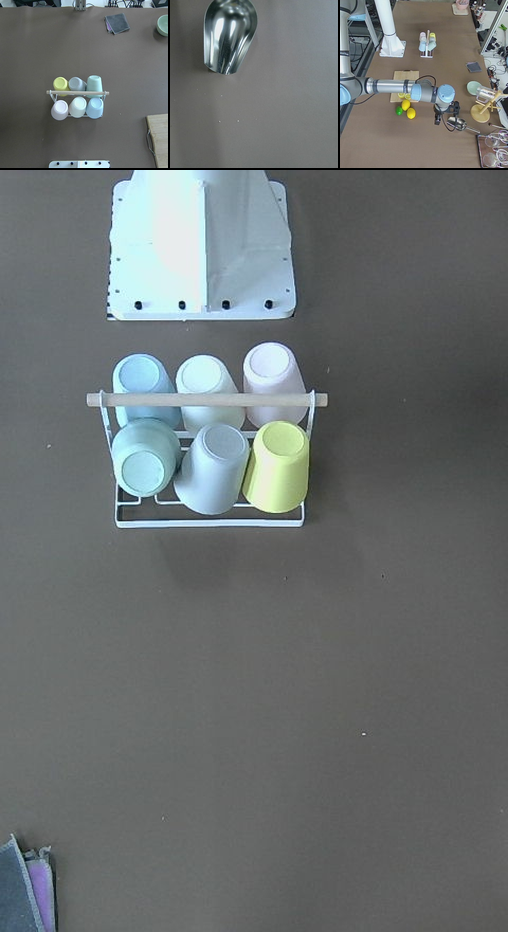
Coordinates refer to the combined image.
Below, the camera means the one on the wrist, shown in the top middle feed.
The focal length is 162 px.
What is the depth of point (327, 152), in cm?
34.0
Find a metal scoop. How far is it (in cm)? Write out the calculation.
Position in the image: (229, 38)
Edge pixels: (203, 37), (253, 37)
Size in the image = 253 - 203 = 50 px
True size ≈ 9.2 cm
Depth = focal length × true size / size in the image = 162 × 9.2 / 50 = 29.8 cm
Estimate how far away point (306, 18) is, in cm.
32.6
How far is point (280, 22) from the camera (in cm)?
32.9
